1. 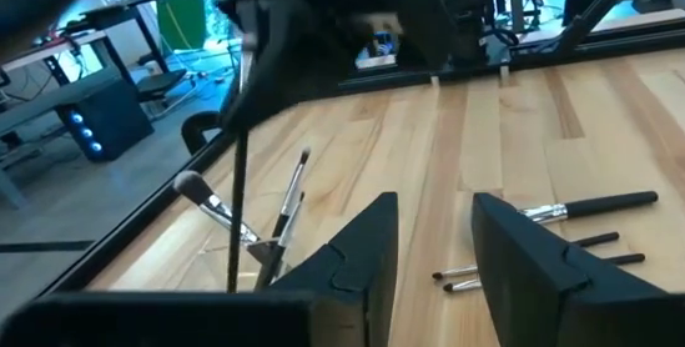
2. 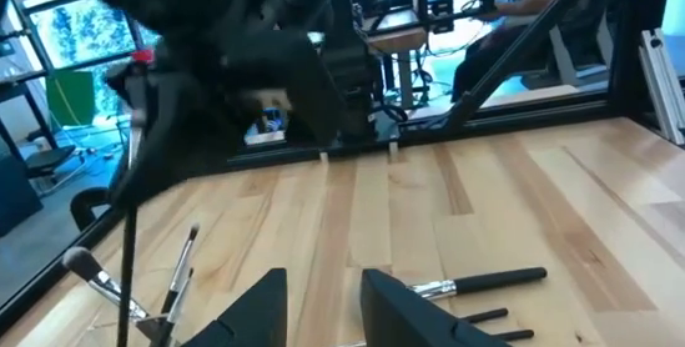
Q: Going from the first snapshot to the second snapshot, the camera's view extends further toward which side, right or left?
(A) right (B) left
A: A
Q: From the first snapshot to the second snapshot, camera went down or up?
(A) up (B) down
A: A
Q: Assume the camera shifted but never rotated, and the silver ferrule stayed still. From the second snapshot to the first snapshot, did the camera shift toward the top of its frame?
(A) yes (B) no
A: B
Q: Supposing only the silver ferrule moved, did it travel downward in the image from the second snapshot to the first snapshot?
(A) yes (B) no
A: B
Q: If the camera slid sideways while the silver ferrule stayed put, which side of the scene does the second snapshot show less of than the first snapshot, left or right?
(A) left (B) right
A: A
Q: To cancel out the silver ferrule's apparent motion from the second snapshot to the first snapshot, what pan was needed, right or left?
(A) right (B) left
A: A
